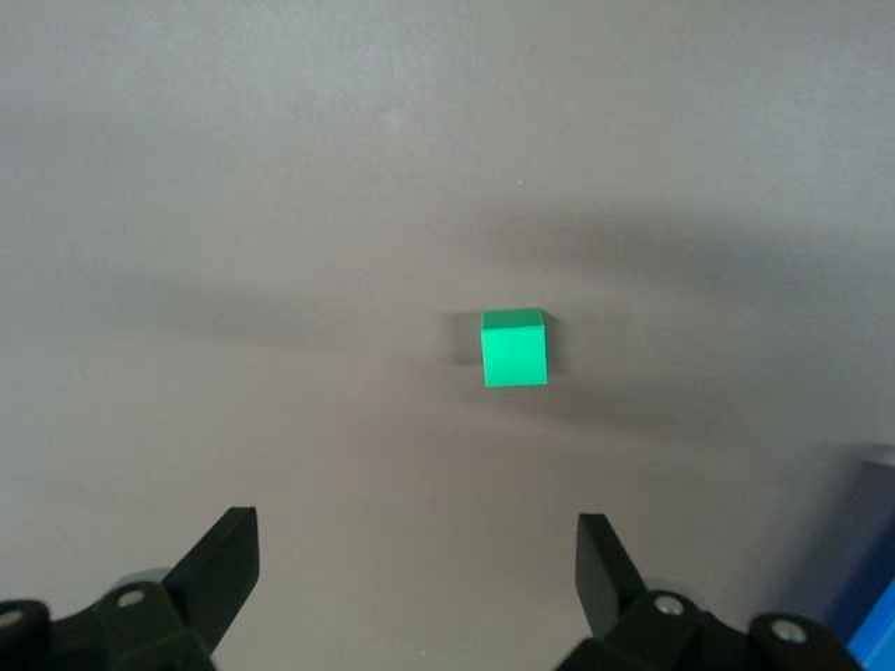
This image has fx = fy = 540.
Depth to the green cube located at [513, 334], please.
11.3 inches
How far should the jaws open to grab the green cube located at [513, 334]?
1.3 inches
